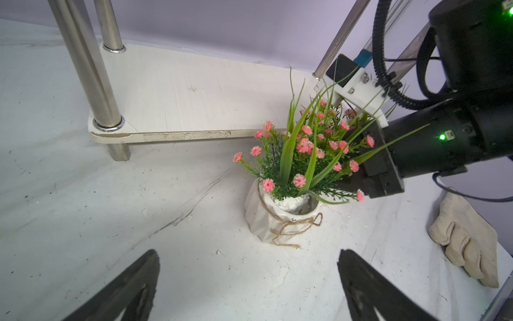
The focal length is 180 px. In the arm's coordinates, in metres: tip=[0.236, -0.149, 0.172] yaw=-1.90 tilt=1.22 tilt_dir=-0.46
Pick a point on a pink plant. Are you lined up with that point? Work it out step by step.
Pink plant: at (277, 219)
Where the gripper would land, going straight down: (208, 296)
Offset right in the image: about 0.067 m
Offset up in the image: about 0.070 m
Image right, in the arm's axes = (cos(yaw), sin(yaw)) = (cos(-1.90), sin(-1.90)) = (-0.323, -0.946)
Image up, in the arm's axes = (-sin(yaw), cos(yaw)) = (0.946, -0.323)
Move = offset right * image right + offset up * image up = 0.067 * (-0.323, -0.946) + 0.070 * (0.946, -0.323) = (0.045, -0.086) m
New position = tip + move = (0.236, -0.149) + (0.045, -0.086) = (0.281, -0.235) m
Distance to move = sqrt(0.045^2 + (-0.086)^2) = 0.097 m
Lined up (within 0.02 m)? 0.097 >= 0.02, so no
